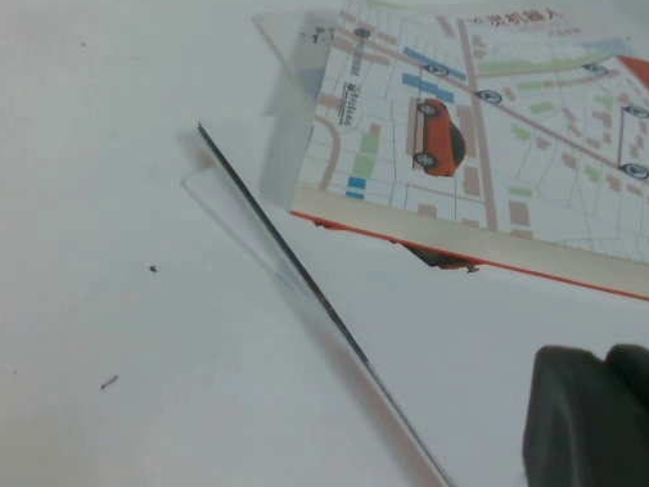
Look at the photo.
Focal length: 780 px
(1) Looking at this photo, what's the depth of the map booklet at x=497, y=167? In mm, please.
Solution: 367 mm.
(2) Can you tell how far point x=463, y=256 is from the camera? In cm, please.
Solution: 33.5 cm.
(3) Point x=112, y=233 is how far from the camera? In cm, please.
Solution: 32.5 cm.
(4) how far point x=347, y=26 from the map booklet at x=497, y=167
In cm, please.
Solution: 12.7 cm.
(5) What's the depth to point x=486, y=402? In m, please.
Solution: 0.281 m.
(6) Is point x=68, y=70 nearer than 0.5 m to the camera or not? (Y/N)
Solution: Y.
